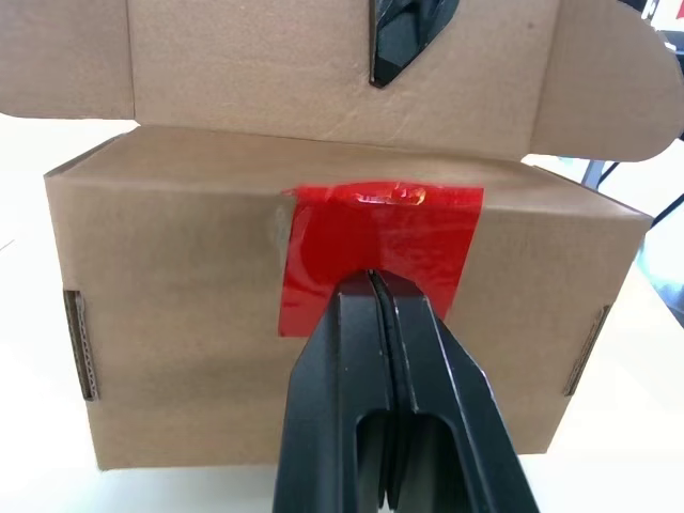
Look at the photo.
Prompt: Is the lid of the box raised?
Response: Yes, the lid is up.

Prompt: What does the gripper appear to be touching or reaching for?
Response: The red patch on the box

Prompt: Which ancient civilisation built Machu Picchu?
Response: The Inca

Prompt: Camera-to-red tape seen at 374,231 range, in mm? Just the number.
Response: 98

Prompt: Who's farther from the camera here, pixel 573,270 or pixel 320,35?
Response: pixel 320,35

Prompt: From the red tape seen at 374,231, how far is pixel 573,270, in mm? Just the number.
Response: 56

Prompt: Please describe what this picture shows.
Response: A black gripper points at a cardboard box with its lid up and a shiny red strip on its front, on a white surface.

